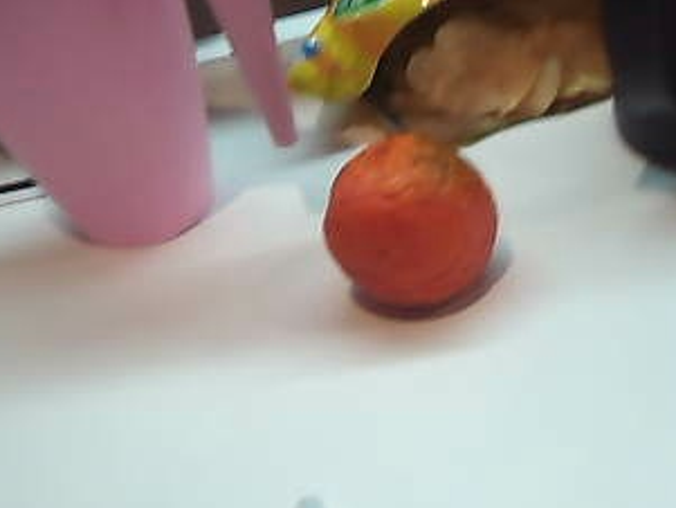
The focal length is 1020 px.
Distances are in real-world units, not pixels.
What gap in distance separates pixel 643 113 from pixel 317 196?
0.587ft

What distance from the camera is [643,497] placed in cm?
33.4

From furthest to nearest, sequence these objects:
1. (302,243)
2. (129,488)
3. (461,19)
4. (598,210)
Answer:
(461,19) > (302,243) > (598,210) > (129,488)

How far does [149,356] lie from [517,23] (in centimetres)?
27.0

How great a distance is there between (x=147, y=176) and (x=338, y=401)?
0.185 metres

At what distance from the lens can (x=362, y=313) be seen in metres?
0.457

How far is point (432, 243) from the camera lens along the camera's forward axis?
16.32 inches

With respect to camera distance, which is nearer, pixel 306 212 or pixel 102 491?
pixel 102 491

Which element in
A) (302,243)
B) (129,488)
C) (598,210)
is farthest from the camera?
(302,243)

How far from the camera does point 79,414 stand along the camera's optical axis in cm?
45.4

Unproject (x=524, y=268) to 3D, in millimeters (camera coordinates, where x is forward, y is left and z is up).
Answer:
(452, -82, -7)

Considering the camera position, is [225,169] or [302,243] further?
[225,169]

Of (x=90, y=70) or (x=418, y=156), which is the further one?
(x=90, y=70)

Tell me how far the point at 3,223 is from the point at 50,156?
129mm

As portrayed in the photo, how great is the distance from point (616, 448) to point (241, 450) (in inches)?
5.72

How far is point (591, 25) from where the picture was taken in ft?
1.852

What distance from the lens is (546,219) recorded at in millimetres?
478

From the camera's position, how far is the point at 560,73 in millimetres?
557

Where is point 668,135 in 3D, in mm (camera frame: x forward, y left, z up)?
(466, -148, 52)

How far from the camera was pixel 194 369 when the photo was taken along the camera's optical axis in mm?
458

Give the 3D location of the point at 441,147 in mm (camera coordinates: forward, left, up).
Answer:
(428, -43, 44)

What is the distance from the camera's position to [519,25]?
56.8 cm

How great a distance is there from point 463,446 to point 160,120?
241 mm
